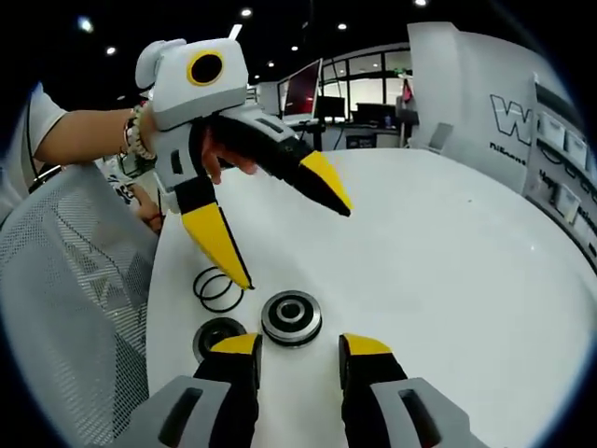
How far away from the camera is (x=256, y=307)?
0.157 m

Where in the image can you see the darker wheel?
(219, 336)

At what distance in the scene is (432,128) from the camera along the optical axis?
4.987 ft

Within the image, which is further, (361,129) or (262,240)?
(361,129)

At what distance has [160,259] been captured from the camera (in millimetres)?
211

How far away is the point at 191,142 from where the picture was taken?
0.110m

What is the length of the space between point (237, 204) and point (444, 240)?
1.064 ft

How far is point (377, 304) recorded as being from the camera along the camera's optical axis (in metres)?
0.153

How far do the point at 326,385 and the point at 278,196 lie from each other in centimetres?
29.5

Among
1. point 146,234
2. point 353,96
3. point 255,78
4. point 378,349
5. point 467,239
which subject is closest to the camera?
point 378,349

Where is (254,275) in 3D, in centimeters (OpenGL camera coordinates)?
(-4.5, -3.7, -18.7)

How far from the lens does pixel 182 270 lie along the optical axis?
0.639ft

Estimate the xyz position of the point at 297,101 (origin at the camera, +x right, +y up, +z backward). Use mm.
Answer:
(-14, 534, -640)

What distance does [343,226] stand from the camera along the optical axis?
251 millimetres

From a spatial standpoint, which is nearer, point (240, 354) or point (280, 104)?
point (240, 354)

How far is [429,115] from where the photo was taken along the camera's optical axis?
1.484 m

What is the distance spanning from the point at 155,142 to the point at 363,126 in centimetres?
209.1

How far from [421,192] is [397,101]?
225.2 centimetres
